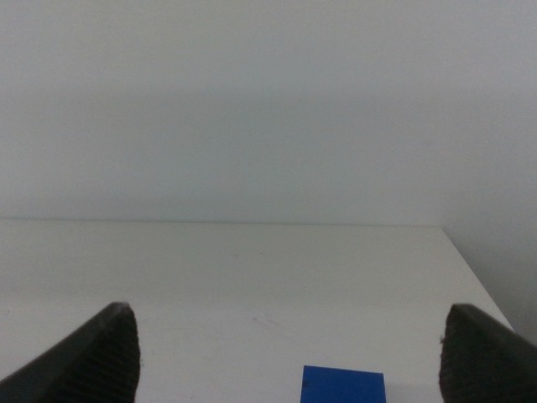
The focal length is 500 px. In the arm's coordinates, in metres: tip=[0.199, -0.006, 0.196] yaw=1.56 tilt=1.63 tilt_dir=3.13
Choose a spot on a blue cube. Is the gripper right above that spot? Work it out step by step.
Blue cube: pixel (344, 384)
Where the gripper would land: below the picture
Gap right in the picture: about 0.043 m
Gap up in the picture: about 0.176 m
Picture right, in the arm's axes = (cos(yaw), sin(yaw)) = (cos(1.56), sin(1.56)) = (0.011, 1.000)
Picture up, in the arm's axes = (-sin(yaw), cos(yaw)) = (-1.000, 0.011)
Move = gap right * picture right + gap up * picture up = 0.043 * (0.011, 1.000) + 0.176 * (-1.000, 0.011) = (-0.176, 0.045) m
Target = tip + move = (0.199, -0.006) + (-0.176, 0.045) = (0.023, 0.039) m
Length of the move = sqrt((-0.176)^2 + 0.045^2) = 0.182 m
Lined up (within 0.02 m)? 0.182 >= 0.02, so no
